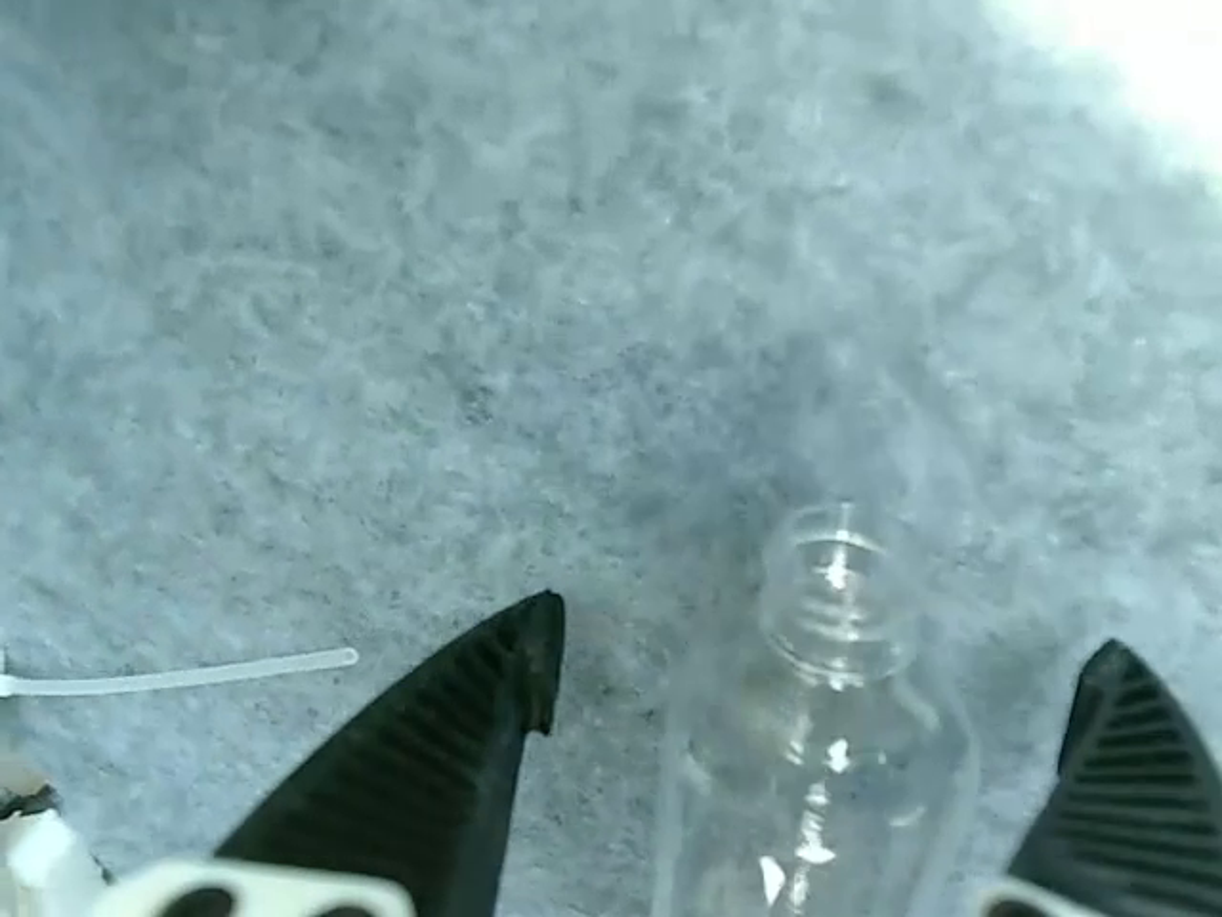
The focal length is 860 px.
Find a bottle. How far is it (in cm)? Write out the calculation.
Pixel: (821, 763)
Opposite edges: (669, 709), (959, 709)
Size in the image = 959 - 669 = 290 px
Physical size ≈ 4.7 cm
Depth = focal length × physical size / size in the image = 860 × 4.7 / 290 = 13.9 cm
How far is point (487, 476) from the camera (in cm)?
13.2
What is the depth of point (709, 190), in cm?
10.5
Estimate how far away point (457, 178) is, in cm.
11.1
